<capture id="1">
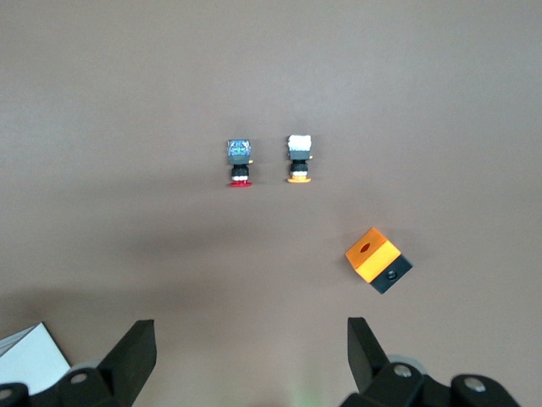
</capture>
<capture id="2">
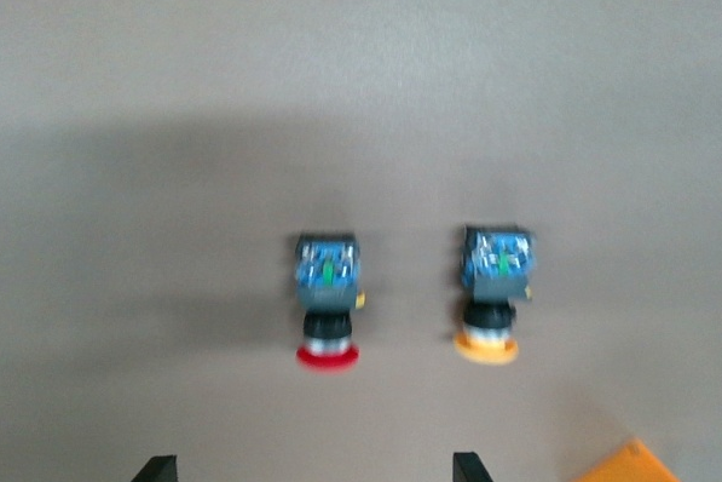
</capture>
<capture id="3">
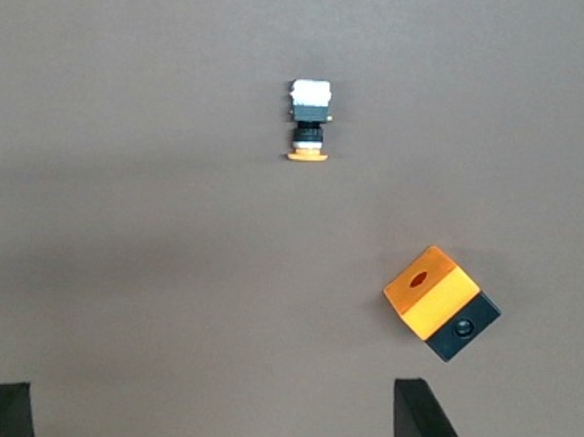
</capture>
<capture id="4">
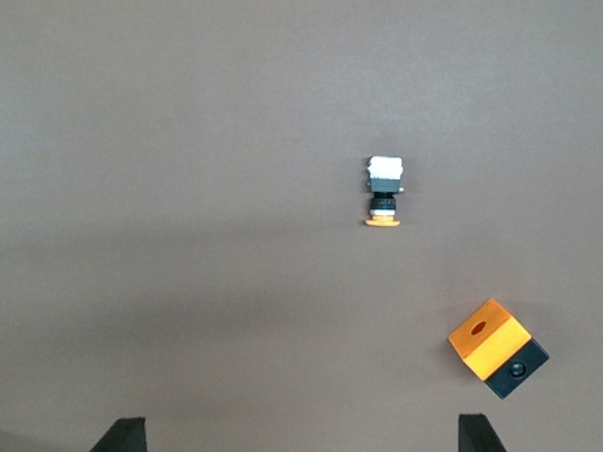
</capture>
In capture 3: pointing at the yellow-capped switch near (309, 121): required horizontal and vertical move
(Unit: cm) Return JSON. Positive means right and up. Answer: {"right_cm": 6.8, "up_cm": 5.4}
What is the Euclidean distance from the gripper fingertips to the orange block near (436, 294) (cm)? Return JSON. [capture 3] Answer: {"estimate_cm": 44.0}
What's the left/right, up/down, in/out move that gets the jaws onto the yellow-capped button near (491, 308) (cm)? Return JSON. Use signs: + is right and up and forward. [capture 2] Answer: {"right_cm": 9.7, "up_cm": 3.7, "forward_cm": 11.4}
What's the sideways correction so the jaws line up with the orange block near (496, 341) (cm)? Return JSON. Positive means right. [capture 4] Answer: {"right_cm": 18.3}
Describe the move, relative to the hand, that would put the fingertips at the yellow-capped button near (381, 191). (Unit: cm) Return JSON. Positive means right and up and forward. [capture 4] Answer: {"right_cm": 6.3, "up_cm": 5.6, "forward_cm": 42.8}
